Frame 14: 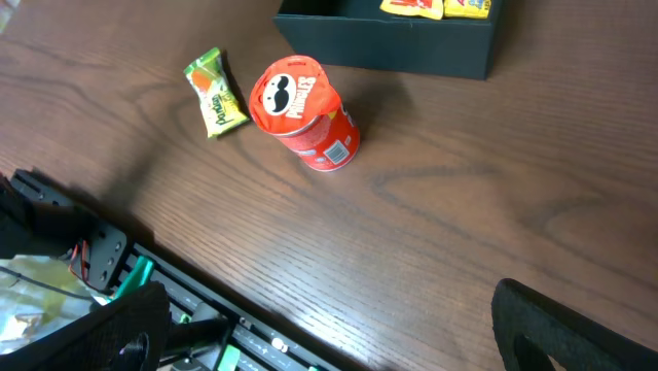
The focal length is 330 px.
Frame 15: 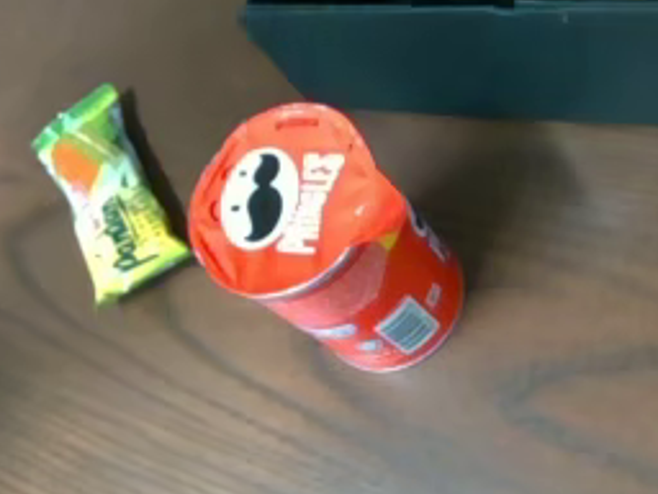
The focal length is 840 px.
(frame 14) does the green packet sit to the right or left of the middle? Left.
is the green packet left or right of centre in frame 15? Left.
